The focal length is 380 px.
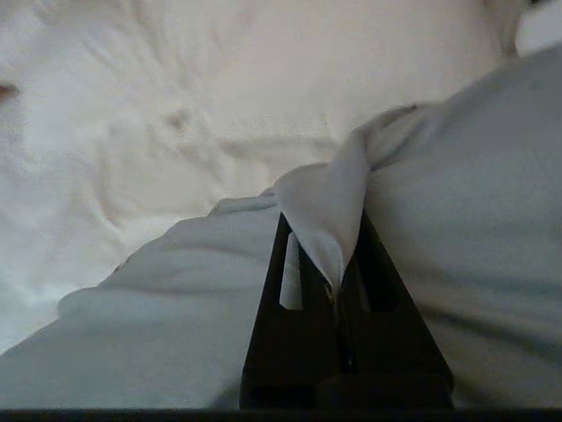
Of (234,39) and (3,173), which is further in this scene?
(3,173)

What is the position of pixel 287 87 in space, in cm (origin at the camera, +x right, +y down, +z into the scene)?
(0.9, -16.5, 50.7)

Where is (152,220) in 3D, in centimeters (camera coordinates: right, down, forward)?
(-19.7, 1.5, 58.9)

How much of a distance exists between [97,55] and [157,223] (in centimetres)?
41.3

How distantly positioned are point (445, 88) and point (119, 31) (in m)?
0.62

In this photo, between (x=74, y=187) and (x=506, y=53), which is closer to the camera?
(x=506, y=53)

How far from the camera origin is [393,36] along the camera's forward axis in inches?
17.98

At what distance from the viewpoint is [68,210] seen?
0.71 m

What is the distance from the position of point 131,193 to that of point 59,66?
0.38 meters

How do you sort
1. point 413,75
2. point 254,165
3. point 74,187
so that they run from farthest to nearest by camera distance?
point 74,187, point 254,165, point 413,75

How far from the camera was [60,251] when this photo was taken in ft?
2.11

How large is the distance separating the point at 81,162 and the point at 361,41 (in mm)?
638

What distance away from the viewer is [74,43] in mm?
798

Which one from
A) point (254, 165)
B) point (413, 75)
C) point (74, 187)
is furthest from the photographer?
point (74, 187)

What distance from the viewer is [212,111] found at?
557 mm

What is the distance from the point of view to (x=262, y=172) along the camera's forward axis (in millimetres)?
554

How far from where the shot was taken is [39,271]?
631 millimetres

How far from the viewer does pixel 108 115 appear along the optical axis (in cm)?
79.2

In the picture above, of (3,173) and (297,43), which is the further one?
(3,173)

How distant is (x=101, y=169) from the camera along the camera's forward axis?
2.496 ft

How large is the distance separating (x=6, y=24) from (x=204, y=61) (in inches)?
31.90

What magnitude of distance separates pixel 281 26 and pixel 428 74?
203 mm

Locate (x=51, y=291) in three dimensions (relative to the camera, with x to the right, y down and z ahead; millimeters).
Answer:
(-349, 122, 587)
